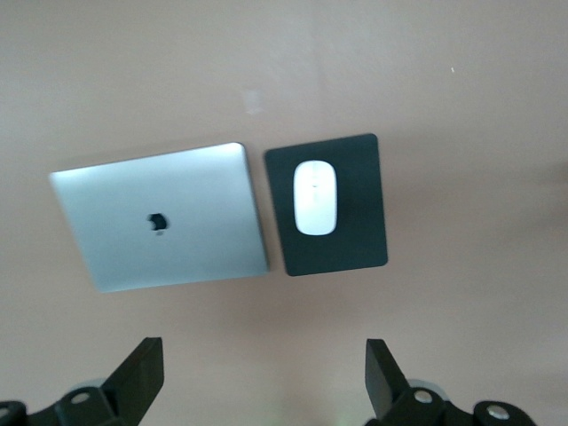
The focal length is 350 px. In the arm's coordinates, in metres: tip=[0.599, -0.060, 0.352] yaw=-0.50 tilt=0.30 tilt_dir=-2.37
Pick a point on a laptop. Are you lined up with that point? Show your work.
Laptop: at (164, 219)
Going straight down, the gripper lands at: (300, 171)
Gap right in the picture ~ -0.209 m
Gap up in the picture ~ -0.073 m
Picture right, in the arm's axes = (cos(yaw), sin(yaw)) = (cos(-0.50), sin(-0.50)) = (0.878, -0.479)
Picture up, in the arm's axes = (-sin(yaw), cos(yaw)) = (0.479, 0.878)
Move = gap right * picture right + gap up * picture up = -0.209 * (0.878, -0.479) + (-0.073) * (0.479, 0.878) = (-0.218, 0.036) m
Target = tip + move = (0.599, -0.060) + (-0.218, 0.036) = (0.381, -0.024) m
Length of the move = sqrt((-0.218)**2 + 0.036**2) = 0.221 m
Lined up (within 0.02 m)? 0.221 >= 0.02, so no
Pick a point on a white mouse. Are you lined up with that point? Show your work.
White mouse: at (314, 175)
Going straight down, the gripper lands at: (300, 171)
Gap right in the picture ~ 0.020 m
Gap up in the picture ~ -0.005 m
Picture right, in the arm's axes = (cos(yaw), sin(yaw)) = (cos(-0.50), sin(-0.50)) = (0.878, -0.479)
Picture up, in the arm's axes = (-sin(yaw), cos(yaw)) = (0.479, 0.878)
Move = gap right * picture right + gap up * picture up = 0.020 * (0.878, -0.479) + (-0.005) * (0.479, 0.878) = (0.015, -0.014) m
Target = tip + move = (0.599, -0.060) + (0.015, -0.014) = (0.614, -0.074) m
Length of the move = sqrt(0.015**2 + (-0.014)**2) = 0.021 m
Lined up (within 0.02 m)? 0.021 >= 0.02, so no
